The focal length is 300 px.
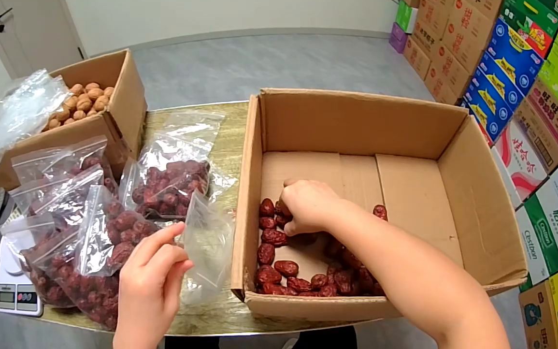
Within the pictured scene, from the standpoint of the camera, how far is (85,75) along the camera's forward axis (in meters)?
0.577

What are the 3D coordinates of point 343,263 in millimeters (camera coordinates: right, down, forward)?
(104, 139, 449)

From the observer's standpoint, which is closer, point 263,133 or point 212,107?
point 263,133

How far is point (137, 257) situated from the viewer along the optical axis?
269mm

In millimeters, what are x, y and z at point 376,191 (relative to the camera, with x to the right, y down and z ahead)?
(192, 31, 564)

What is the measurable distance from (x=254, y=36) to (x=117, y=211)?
7.907 feet

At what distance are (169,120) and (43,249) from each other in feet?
1.410

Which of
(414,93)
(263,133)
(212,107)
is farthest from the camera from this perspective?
(414,93)

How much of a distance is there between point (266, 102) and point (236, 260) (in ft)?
0.924

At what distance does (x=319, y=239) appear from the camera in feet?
1.570

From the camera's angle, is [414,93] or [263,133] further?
[414,93]

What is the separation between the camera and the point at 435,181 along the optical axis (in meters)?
0.576

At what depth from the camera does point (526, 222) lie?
1096 mm

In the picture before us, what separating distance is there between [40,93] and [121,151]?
288mm

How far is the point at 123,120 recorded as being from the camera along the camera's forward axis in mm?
503

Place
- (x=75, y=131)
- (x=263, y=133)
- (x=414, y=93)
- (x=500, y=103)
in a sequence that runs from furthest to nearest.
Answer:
(x=414, y=93) → (x=500, y=103) → (x=263, y=133) → (x=75, y=131)

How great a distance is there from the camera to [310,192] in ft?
1.383

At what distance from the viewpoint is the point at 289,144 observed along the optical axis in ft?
1.938

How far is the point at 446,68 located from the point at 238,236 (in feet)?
6.676

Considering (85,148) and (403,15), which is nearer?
(85,148)

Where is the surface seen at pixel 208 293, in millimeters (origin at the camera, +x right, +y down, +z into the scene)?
(-115, 192, 444)

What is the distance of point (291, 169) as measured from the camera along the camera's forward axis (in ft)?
1.900

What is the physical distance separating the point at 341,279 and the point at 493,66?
1657 millimetres
